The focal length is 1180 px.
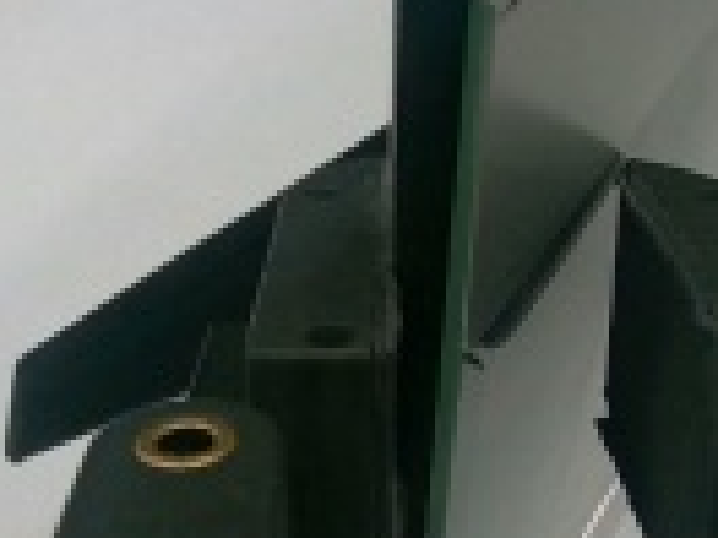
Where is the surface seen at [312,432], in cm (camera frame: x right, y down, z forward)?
(-0.3, 1.1, 8.1)

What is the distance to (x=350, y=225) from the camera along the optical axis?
9.8 centimetres

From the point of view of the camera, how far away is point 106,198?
328 mm

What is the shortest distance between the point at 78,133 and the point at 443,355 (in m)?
0.28

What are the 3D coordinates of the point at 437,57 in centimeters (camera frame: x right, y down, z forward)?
(0.6, -1.4, 8.1)

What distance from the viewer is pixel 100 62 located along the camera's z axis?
1.269 feet

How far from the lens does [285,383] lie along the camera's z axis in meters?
0.08

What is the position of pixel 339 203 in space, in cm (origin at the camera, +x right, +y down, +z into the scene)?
(-0.1, -0.6, 10.3)

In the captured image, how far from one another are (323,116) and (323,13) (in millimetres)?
62

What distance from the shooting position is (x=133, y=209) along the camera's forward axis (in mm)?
322

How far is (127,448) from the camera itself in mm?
76

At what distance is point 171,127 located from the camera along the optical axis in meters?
0.35

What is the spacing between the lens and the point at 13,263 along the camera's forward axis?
0.31 meters

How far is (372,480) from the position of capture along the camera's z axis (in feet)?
0.27
